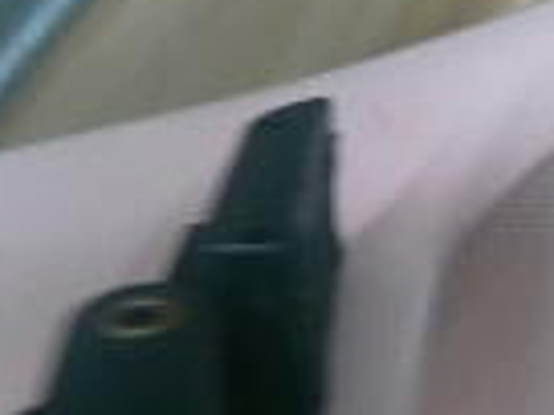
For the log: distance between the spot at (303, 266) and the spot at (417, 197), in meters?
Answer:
Around 0.063 m, point to point.
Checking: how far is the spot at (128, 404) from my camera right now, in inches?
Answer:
Looks like 2.7 in.
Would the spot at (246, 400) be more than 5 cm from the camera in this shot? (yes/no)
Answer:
yes
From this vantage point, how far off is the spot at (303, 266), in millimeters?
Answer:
88 mm or so.
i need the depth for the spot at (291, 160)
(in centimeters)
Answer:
About 10.1 cm.
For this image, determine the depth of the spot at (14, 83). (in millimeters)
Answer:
I'd estimate 224 mm.
